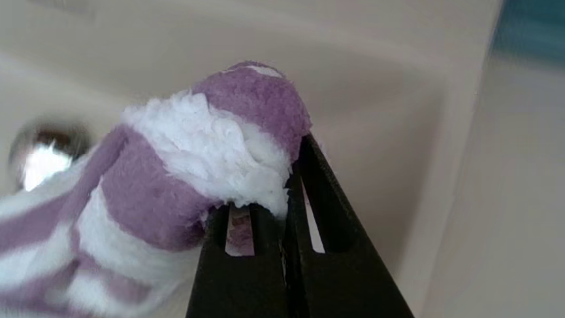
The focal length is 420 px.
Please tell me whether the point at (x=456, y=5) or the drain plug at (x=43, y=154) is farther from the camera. the drain plug at (x=43, y=154)
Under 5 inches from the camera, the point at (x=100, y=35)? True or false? false
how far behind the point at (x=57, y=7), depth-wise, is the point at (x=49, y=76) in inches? 3 inches
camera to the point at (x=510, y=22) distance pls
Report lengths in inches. 11 inches
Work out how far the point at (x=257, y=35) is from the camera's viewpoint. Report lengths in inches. 10 inches
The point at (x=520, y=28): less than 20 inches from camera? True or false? true
